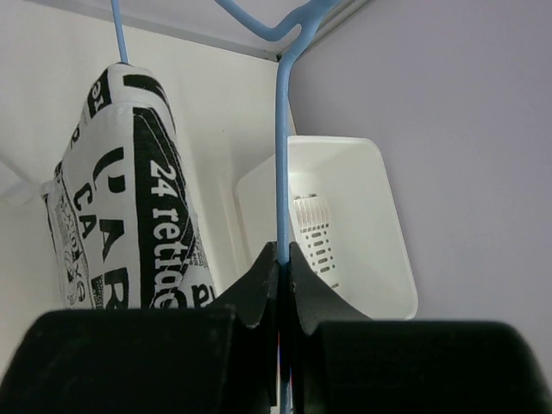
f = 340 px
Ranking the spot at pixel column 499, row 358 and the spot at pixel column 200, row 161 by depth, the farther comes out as the spot at pixel column 200, row 161.
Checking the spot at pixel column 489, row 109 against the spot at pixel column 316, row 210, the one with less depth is the spot at pixel column 489, row 109.
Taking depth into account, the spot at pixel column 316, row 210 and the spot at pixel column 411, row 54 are 34.7 centimetres apart.
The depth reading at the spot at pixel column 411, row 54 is 61.4 centimetres.
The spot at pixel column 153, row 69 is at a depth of 57.3 centimetres.
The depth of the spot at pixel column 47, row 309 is 40.7 centimetres.
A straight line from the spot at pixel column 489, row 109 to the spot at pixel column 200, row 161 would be 48.5 centimetres long.
